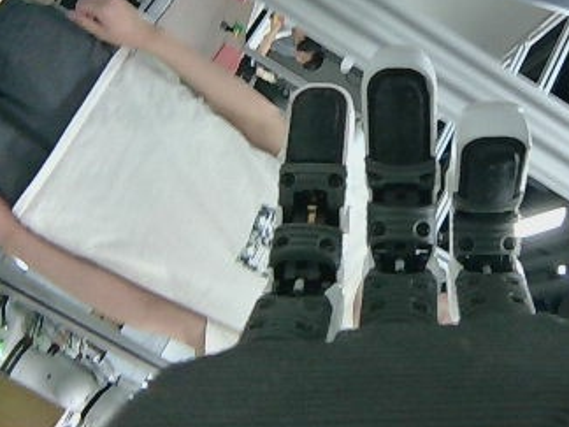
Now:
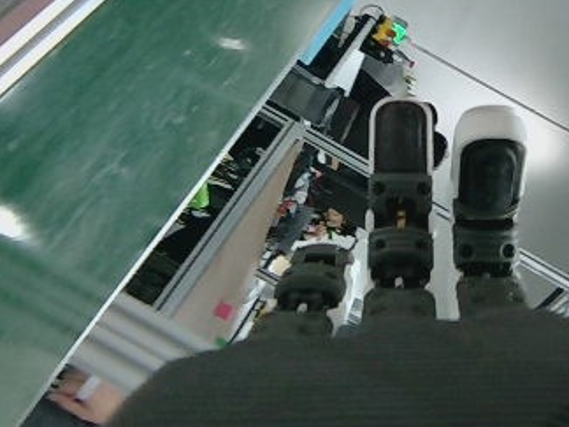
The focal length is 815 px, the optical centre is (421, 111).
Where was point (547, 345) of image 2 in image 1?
on the gripper
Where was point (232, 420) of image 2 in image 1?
on the gripper
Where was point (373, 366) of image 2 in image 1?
on the gripper
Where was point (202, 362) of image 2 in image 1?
on the gripper
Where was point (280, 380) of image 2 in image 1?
on the gripper
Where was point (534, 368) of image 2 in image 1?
on the gripper
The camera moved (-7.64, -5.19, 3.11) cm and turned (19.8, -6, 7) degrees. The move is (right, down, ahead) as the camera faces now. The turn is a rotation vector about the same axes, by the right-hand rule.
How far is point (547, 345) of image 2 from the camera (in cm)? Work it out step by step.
In image 1: it moves with the camera, so can't triangulate
Depth ≈ 9.7 cm
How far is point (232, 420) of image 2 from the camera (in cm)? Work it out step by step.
In image 1: it moves with the camera, so can't triangulate
Depth ≈ 8.7 cm
